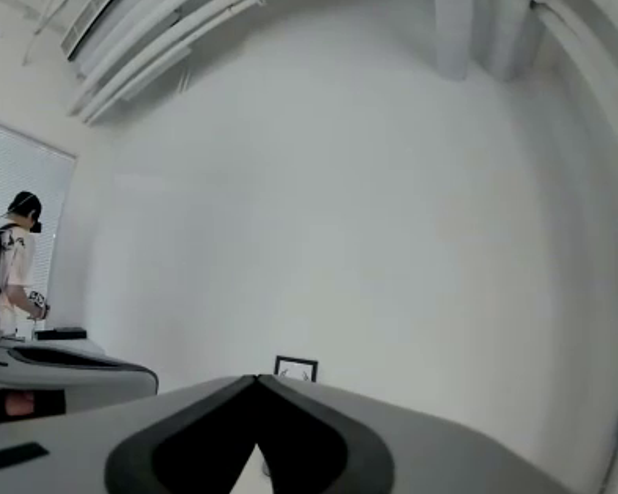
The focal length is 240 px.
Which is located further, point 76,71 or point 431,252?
point 76,71

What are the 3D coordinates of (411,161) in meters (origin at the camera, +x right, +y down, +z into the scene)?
(0.356, -0.292, 0.787)

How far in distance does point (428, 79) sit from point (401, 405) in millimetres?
1167

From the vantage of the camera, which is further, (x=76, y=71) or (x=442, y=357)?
(x=76, y=71)

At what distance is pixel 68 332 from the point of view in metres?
1.15

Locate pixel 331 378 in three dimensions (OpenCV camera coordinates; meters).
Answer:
(0.083, 0.424, 0.714)

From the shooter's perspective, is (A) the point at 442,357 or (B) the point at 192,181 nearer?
(A) the point at 442,357

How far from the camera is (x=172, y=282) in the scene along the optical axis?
1041mm

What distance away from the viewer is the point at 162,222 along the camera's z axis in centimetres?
116.6

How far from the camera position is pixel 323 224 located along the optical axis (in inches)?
33.32

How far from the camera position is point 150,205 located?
1.25 metres

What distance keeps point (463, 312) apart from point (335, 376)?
0.43 metres

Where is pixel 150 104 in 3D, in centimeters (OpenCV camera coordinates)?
(-133.8, -129.5, 162.0)

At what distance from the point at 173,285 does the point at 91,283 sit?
3.626 feet

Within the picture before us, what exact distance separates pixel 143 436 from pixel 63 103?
2833mm

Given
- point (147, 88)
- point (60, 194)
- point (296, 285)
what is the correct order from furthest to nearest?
point (147, 88) → point (60, 194) → point (296, 285)

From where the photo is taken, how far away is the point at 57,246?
124.6 centimetres

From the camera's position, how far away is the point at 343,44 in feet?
3.30

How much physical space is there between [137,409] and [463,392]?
0.82 m

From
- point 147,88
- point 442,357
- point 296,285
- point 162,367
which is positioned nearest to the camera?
point 442,357

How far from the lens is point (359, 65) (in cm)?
94.4

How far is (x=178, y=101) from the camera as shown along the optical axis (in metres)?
1.43

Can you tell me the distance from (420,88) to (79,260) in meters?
2.51
